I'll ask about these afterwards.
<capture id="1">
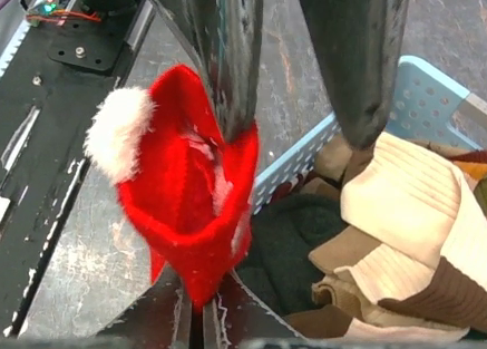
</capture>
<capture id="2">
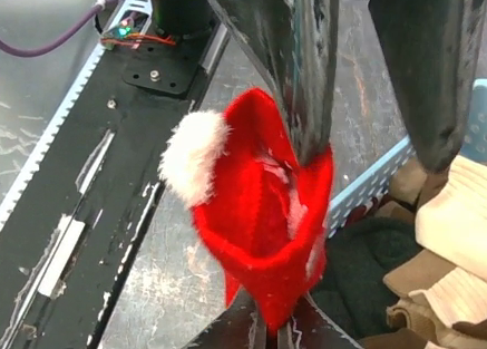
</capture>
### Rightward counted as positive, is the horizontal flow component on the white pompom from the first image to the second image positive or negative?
positive

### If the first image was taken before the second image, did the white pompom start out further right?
no

